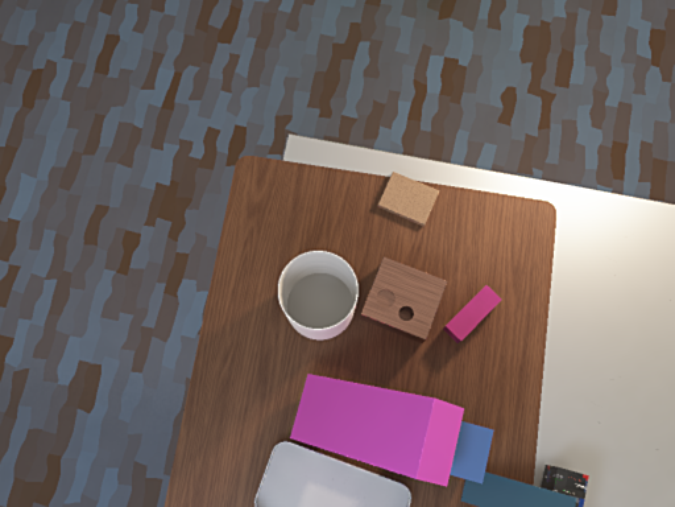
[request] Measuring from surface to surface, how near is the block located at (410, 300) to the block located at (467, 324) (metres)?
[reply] Around 0.018 m.
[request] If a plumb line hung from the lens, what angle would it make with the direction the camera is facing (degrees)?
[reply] Around 14°.
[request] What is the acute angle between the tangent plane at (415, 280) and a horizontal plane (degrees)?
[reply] Around 0°.
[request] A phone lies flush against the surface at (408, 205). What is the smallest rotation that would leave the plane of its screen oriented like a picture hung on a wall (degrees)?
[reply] Around 90°.
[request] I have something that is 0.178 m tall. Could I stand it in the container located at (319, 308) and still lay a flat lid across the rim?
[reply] Nope.
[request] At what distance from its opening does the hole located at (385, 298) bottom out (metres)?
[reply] Around 0.005 m.
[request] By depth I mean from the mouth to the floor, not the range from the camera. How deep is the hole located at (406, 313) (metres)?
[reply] Around 0.032 m.
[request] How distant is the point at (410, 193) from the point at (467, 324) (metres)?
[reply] Around 0.188 m.
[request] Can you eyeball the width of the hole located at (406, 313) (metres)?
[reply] Around 0.019 m.
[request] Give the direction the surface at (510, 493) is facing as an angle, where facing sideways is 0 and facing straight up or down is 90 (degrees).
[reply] Around 61°.
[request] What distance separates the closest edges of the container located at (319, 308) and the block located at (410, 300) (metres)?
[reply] Around 0.009 m.
